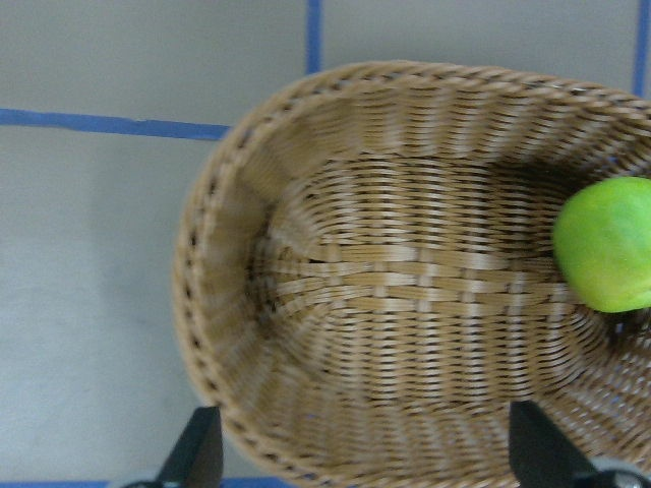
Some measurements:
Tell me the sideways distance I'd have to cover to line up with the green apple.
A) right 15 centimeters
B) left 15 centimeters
A
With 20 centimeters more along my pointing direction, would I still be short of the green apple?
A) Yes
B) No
B
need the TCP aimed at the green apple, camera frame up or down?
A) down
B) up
B
